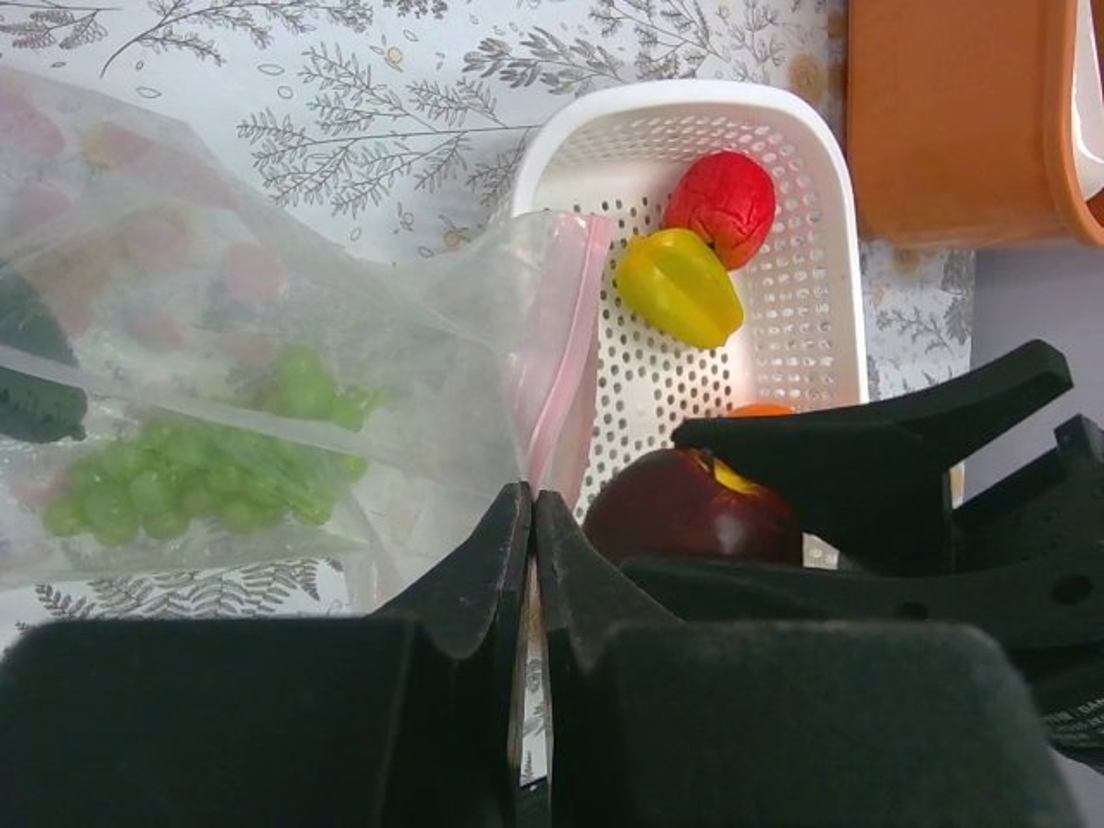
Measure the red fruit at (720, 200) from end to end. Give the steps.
Physical size ≈ 6.1 cm
Edges: (683, 176), (768, 232)
Size in pixels = √((768 - 683)² + (232 - 176)²) = 102 px
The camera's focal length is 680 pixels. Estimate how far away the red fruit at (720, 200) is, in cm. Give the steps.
Depth = focal length × physical size / size in pixels = 680 × 6.1 / 102 = 40.7 cm
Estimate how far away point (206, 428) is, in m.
0.311
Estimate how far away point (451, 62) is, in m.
0.364
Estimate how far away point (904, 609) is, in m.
0.161
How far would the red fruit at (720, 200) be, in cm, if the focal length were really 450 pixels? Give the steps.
Depth = focal length × physical size / size in pixels = 450 × 6.1 / 102 = 26.9 cm
